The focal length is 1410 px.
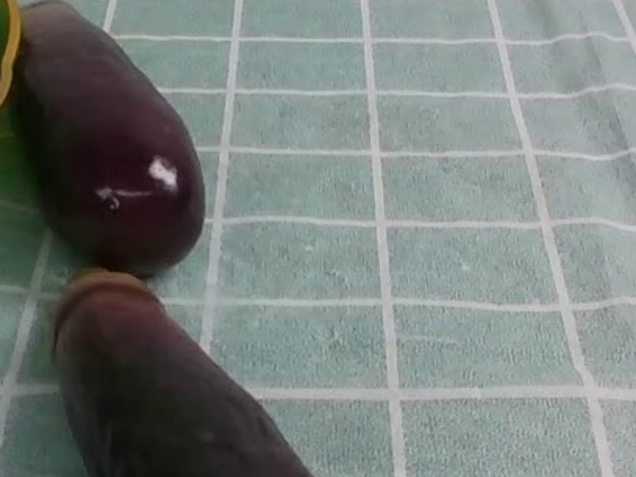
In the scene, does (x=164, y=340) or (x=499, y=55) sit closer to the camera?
(x=164, y=340)

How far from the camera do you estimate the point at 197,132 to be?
459 millimetres

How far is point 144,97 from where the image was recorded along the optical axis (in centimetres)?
39.7

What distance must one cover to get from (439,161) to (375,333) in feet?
0.30

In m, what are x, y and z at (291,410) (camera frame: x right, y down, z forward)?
(-0.007, 0.042, 0.346)

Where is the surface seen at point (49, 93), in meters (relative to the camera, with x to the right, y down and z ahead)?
(-0.077, -0.042, 0.406)

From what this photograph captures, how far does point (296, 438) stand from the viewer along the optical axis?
1.109 feet

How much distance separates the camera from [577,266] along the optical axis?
400mm

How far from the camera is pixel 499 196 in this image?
1.416 feet

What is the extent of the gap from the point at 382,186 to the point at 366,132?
3.4 cm

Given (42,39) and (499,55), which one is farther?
(499,55)

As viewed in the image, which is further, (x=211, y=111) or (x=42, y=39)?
(x=211, y=111)

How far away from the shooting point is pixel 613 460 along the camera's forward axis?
33.4 centimetres

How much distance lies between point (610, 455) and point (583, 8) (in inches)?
9.90

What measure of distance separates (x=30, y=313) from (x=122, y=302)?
5.0 centimetres

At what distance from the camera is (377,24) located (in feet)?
1.73

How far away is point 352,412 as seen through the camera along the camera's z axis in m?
0.35

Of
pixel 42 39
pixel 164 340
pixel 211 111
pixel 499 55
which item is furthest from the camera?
pixel 499 55

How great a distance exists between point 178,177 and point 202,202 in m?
0.02

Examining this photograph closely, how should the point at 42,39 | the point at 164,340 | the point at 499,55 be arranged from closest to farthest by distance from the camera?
the point at 164,340, the point at 42,39, the point at 499,55

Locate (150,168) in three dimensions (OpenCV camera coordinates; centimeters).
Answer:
(-4.4, -1.9, 37.2)

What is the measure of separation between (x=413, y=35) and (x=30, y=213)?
0.17 m

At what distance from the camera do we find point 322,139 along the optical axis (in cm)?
45.7
